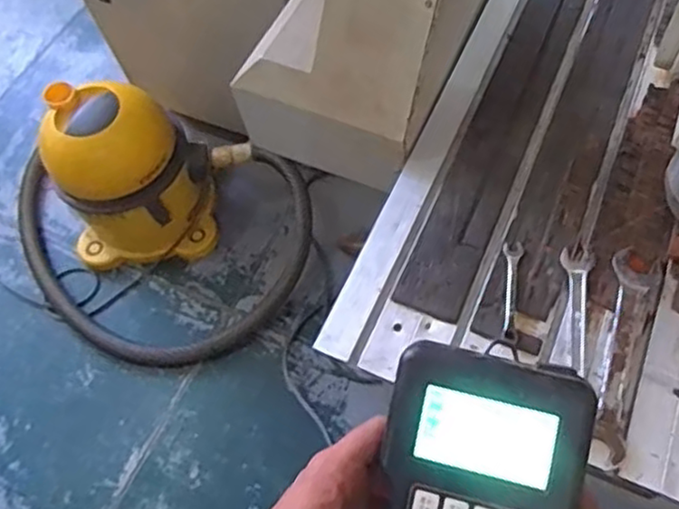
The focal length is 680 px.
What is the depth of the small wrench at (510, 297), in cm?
80.1
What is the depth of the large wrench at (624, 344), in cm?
76.1
